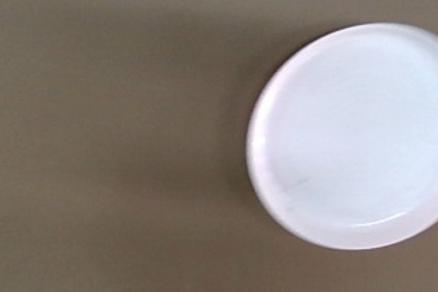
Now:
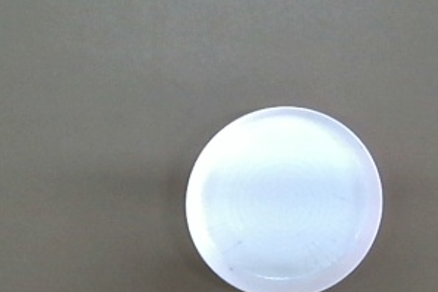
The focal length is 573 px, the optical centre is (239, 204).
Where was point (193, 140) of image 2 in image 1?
[266, 53]
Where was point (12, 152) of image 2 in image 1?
[34, 44]
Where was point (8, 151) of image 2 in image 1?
[28, 42]
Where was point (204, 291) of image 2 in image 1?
[253, 230]
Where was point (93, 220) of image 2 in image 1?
[131, 138]
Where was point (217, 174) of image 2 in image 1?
[293, 97]
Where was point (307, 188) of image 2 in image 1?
[393, 124]
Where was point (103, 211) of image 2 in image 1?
[145, 129]
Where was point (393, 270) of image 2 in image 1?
out of view
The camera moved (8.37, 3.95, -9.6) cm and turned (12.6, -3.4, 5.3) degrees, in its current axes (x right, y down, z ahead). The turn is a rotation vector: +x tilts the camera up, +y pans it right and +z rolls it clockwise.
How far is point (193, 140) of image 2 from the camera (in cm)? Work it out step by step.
Match in image 1: (266, 53)
Lens distortion: small
Without the rotation = (266, 53) rotated by (-12.6, 3.4, -5.3) degrees = (291, 179)
Parallax in x = 291 - 193 = 98 px
Pixels from centre = 291 - 239 = 52 px
Depth = (focal length × move right - pixels from centre × move ahead) / parallax = (573 × 8.37 - 52 × (-9.6)) / 98 = (4796.01 - (-499.2)) / 98 = 5295.21 / 98 = 54.0 cm
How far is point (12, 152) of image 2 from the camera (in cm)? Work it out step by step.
Match in image 1: (34, 44)
Lens distortion: small
Without the rotation = (34, 44) rotated by (-12.6, 3.4, -5.3) degrees = (70, 192)
Parallax in x = 70 - 12 = 58 px
Pixels from centre = 70 - 239 = -169 px
Depth = (focal length × move right - pixels from centre × move ahead) / parallax = (573 × 8.37 - (-169) × (-9.6)) / 58 = (4796.01 - 1622.4) / 58 = 3173.61 / 58 = 54.7 cm
